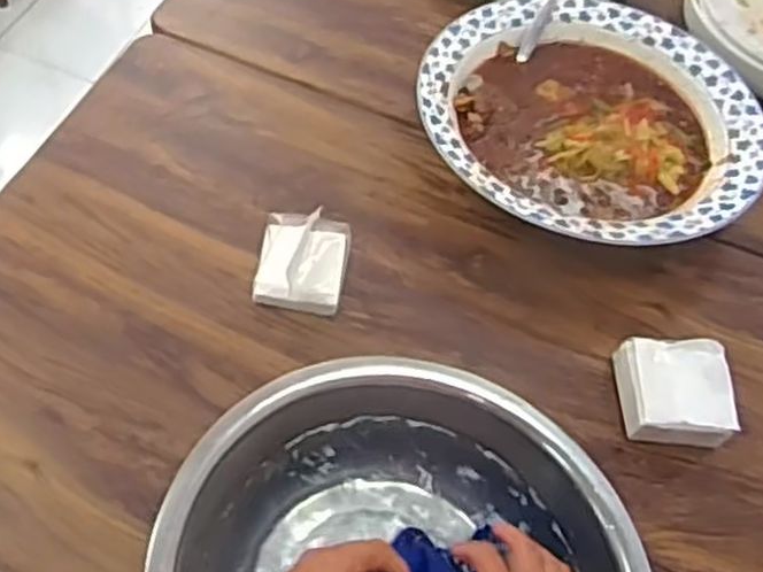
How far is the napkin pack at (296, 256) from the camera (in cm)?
89.3
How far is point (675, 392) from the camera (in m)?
0.788
